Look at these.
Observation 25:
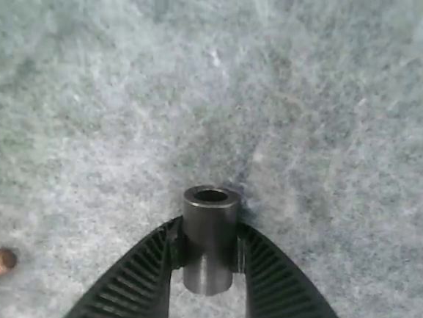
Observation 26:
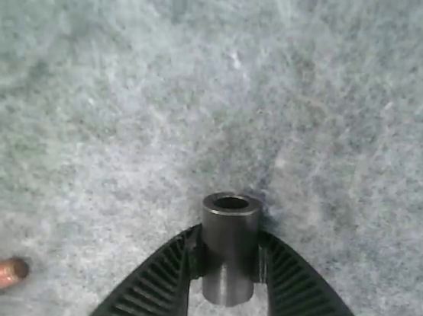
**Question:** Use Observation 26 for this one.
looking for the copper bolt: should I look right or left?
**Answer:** left

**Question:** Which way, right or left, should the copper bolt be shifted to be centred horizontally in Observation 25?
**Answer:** right

